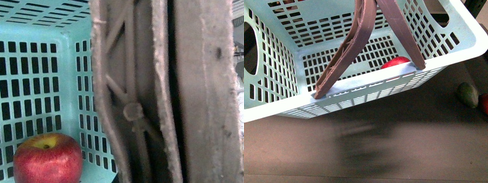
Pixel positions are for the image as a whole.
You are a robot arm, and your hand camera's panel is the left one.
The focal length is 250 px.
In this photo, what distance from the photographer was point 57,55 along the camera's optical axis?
347 mm

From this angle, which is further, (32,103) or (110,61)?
(32,103)

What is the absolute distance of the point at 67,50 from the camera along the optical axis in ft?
1.151

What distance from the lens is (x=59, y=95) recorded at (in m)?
0.363

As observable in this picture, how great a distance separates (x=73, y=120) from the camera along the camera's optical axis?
352 millimetres

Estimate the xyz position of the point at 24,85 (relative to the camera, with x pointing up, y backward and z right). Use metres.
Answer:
(0.008, -0.323, -0.123)

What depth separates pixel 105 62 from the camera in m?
0.086

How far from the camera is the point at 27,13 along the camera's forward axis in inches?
10.41

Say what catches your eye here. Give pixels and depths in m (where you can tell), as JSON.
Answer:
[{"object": "apple", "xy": [47, 166], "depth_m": 0.269}, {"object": "basket", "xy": [4, 67], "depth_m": 0.306}, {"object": "handles", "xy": [189, 98]}]

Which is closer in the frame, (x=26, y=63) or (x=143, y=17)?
(x=143, y=17)

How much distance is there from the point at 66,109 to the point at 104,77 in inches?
11.29

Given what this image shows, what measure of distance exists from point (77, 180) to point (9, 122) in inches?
4.38

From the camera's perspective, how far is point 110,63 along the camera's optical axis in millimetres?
87

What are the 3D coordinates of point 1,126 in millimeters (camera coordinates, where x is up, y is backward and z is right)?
(-42, -308, -146)

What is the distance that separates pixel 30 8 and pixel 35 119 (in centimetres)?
14.6

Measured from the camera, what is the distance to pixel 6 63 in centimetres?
30.7

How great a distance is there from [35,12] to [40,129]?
0.496ft
